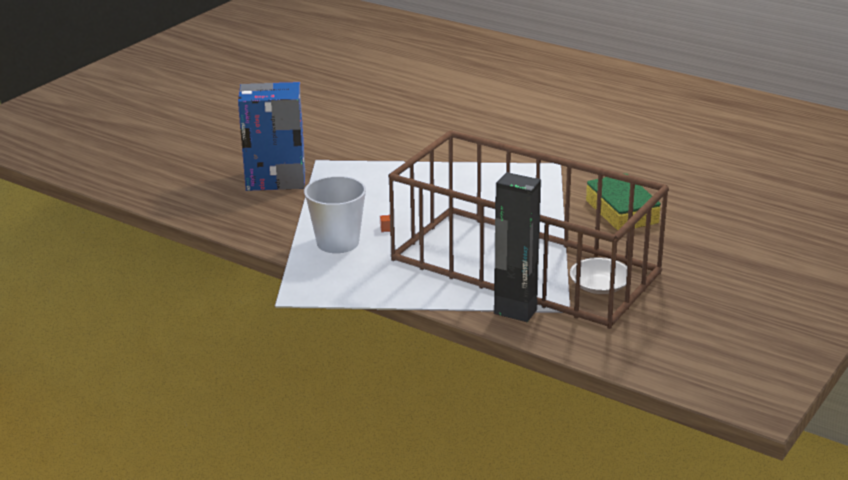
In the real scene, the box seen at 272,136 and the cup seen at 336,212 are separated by 25 cm, point to point.
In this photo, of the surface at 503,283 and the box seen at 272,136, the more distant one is the box seen at 272,136.
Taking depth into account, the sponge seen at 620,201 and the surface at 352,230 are 41 cm apart.
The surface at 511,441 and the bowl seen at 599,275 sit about 89 cm from each other.
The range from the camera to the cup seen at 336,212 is 199 cm.
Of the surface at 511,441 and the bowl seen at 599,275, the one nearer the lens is the bowl seen at 599,275.
